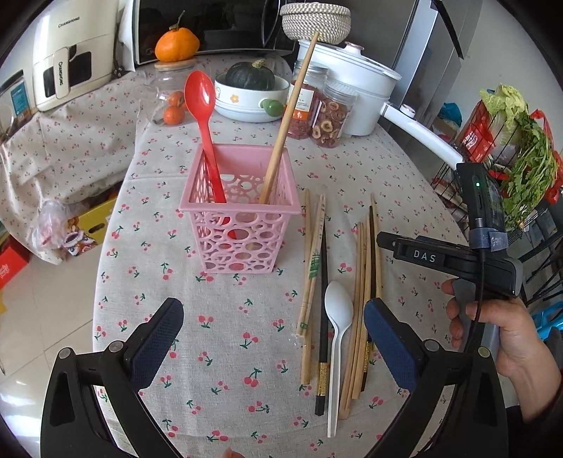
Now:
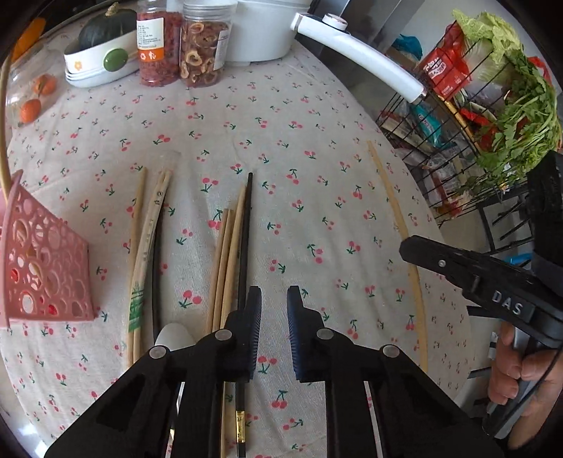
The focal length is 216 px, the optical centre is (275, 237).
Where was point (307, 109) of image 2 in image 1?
[391, 174]
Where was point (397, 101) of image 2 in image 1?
[445, 170]
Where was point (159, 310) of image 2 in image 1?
[326, 272]
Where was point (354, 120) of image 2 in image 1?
[418, 184]
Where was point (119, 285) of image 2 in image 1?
[295, 253]
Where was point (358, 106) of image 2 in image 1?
[420, 174]
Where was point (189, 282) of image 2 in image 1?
[344, 258]
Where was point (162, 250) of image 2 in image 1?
[325, 238]
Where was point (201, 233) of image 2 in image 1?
[348, 234]
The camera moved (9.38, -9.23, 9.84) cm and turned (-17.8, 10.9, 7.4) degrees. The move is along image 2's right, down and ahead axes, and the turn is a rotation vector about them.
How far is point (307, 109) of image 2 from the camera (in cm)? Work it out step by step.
Match in image 1: (391, 174)
Lens distortion: too large to triangulate
Depth by eye ≈ 24.8 cm
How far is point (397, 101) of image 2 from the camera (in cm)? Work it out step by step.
Match in image 1: (445, 170)
Lens distortion: too large to triangulate
Depth by eye ≈ 37.8 cm
